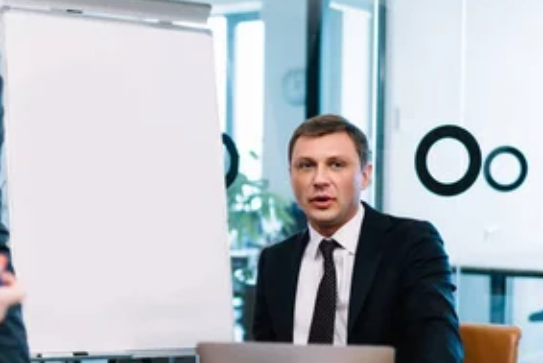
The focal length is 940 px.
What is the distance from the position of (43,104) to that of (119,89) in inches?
11.4

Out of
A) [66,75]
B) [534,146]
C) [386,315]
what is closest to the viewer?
[386,315]

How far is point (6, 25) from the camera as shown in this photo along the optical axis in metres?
3.13

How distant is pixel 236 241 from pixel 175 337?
1444 millimetres

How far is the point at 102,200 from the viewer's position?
10.7 ft

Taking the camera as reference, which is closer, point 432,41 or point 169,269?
point 169,269

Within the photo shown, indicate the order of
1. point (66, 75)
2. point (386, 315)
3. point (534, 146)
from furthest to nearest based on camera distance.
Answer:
point (534, 146) > point (66, 75) > point (386, 315)

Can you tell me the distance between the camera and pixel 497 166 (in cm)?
409

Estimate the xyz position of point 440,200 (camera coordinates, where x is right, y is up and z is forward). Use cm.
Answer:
(72, -9, 415)

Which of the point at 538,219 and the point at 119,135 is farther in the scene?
the point at 538,219

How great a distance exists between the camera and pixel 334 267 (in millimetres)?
2521

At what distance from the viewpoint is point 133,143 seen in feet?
11.0

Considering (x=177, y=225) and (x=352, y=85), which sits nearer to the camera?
(x=177, y=225)

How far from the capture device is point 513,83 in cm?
411

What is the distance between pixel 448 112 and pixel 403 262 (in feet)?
6.00

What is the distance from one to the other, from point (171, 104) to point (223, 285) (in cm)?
69

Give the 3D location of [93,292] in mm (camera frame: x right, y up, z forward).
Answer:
(-612, -382, 3178)

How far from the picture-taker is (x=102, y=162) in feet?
10.8

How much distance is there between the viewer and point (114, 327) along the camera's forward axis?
3189 millimetres

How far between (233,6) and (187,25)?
133 centimetres

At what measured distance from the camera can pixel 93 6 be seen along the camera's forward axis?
131 inches

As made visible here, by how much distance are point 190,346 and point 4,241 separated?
1.39 meters

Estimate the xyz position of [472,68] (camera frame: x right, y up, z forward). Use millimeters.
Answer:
(851, 478, 4148)
